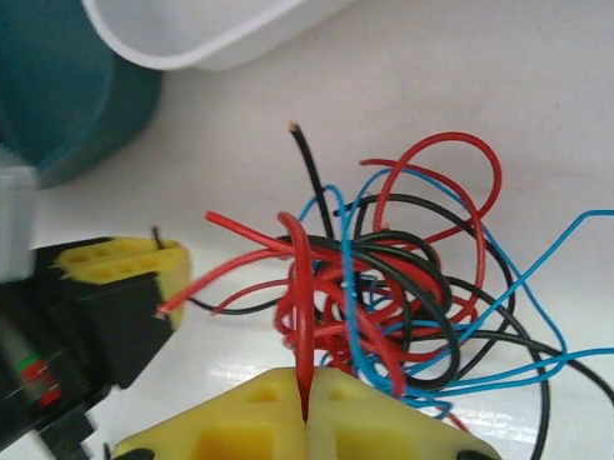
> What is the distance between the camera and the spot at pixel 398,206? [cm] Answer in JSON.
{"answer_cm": 27.6}
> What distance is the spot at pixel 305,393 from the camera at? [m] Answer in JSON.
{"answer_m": 0.081}
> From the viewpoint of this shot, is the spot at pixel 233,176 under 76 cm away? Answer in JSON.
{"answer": true}
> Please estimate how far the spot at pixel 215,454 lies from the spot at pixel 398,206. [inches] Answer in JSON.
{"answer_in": 8.6}
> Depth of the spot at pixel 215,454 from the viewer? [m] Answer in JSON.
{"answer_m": 0.073}
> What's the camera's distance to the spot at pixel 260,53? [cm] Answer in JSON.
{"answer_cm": 27.4}
